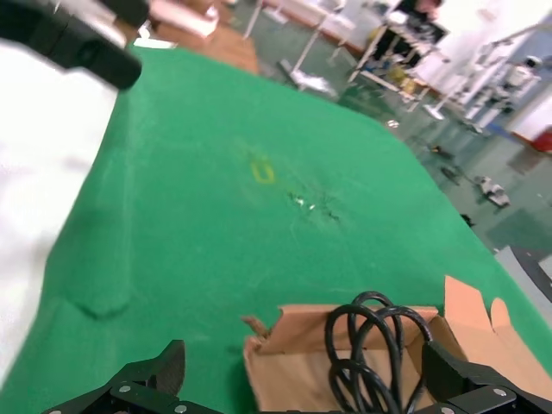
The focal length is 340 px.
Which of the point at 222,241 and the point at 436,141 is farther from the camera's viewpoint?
the point at 436,141

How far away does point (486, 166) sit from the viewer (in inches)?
170.99

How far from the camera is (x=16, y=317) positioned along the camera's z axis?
8.28 inches

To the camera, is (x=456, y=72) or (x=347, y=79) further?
(x=456, y=72)

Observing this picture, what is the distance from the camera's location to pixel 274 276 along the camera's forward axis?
1.071ft

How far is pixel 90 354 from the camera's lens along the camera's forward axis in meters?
0.20

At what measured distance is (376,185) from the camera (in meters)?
0.57

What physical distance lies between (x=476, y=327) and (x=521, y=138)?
6.90 m

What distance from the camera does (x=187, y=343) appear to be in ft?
0.80

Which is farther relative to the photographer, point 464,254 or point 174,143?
point 464,254

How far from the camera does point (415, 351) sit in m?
0.33

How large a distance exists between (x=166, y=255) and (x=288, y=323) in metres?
0.12

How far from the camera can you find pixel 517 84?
17.118ft

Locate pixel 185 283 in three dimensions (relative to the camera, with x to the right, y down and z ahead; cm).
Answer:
(-7.5, 6.1, 27.7)

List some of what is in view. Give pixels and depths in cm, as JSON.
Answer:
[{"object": "box", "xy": [285, 361], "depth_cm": 26.6}]

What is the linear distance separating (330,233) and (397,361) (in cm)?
20.2

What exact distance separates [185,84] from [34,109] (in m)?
0.22

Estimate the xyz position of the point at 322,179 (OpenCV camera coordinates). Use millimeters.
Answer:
(65, -43, 501)
